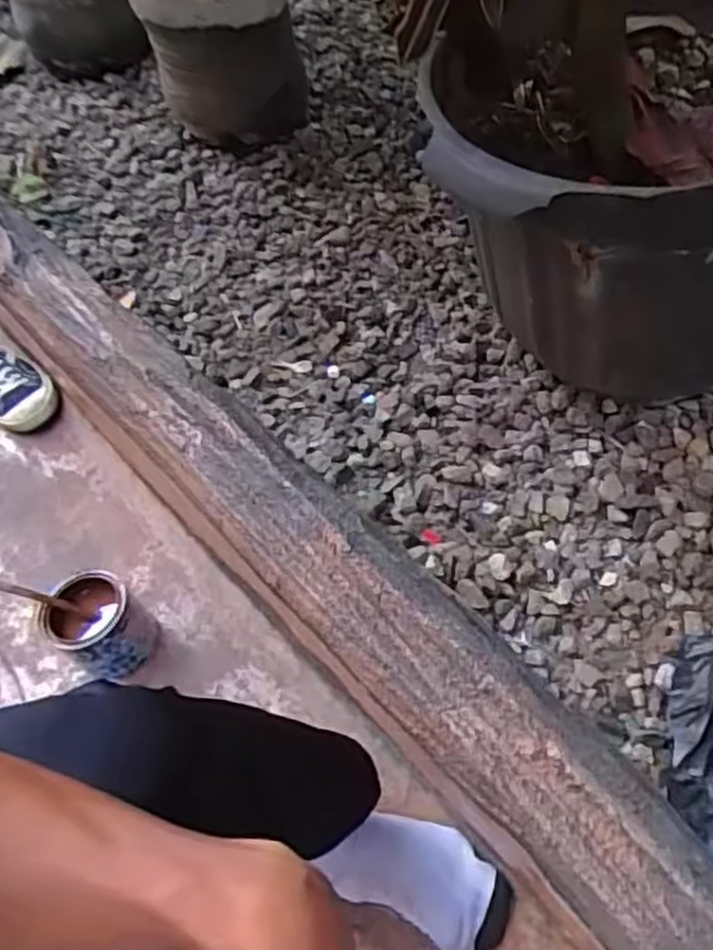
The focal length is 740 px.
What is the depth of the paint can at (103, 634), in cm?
97.4
